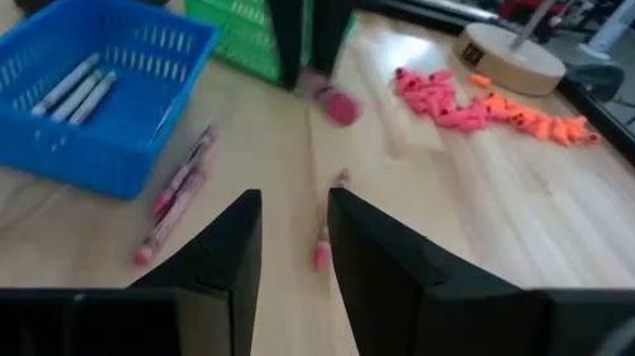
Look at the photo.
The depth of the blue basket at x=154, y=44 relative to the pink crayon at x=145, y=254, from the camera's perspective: farther.
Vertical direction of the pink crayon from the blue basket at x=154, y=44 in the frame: down
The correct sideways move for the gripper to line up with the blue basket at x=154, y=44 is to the left.
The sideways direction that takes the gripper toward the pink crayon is left.
